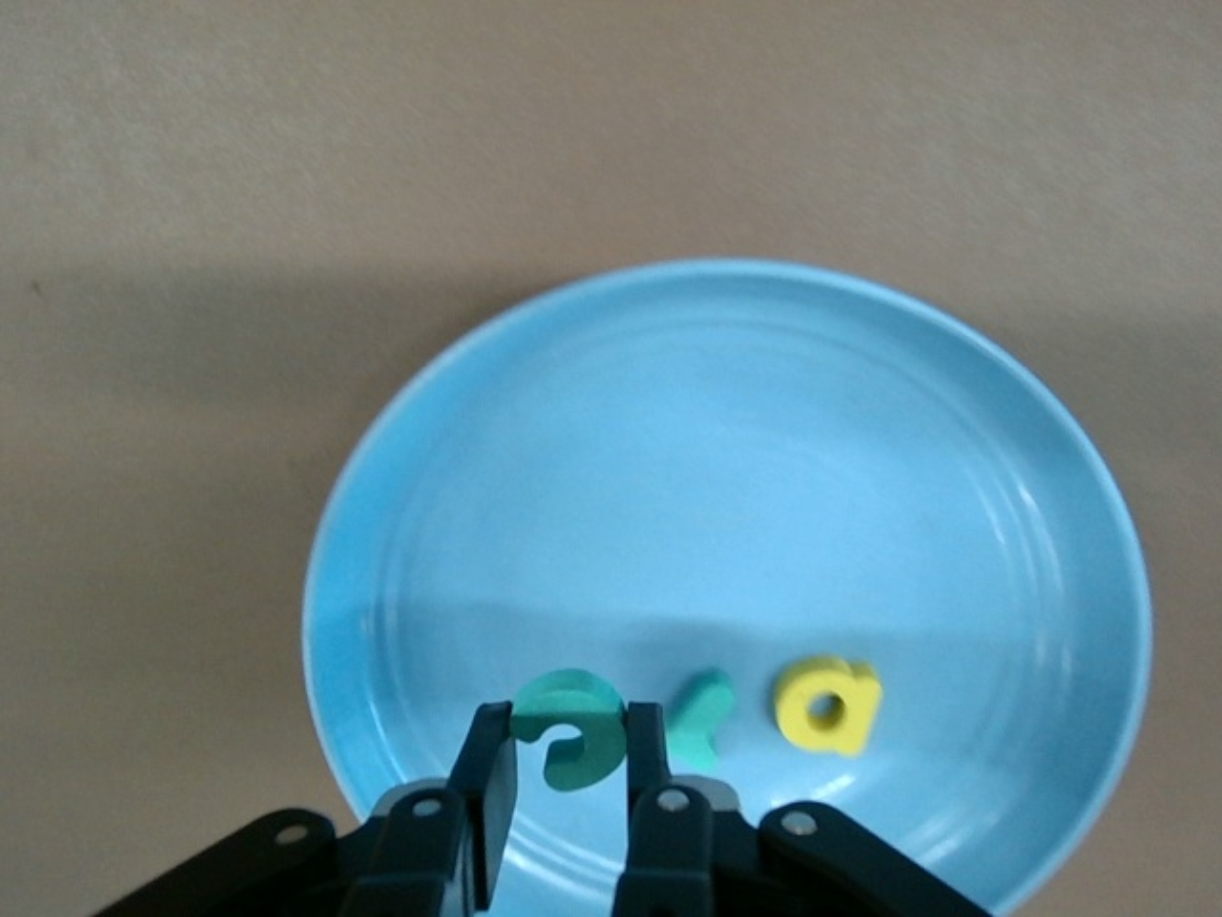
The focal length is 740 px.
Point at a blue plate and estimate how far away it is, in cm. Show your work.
Pixel: (680, 469)
Edges: (331, 502), (1150, 626)
Span in pixels = sqrt((1150 - 331)^2 + (626 - 502)^2) = 828 px
Physical span ≈ 18.5 cm
Distance = focal length * physical span / span in pixels = 740 * 18.5 / 828 = 16.5 cm
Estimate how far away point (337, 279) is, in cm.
17.7
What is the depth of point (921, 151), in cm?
16.2
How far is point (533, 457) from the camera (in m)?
0.181
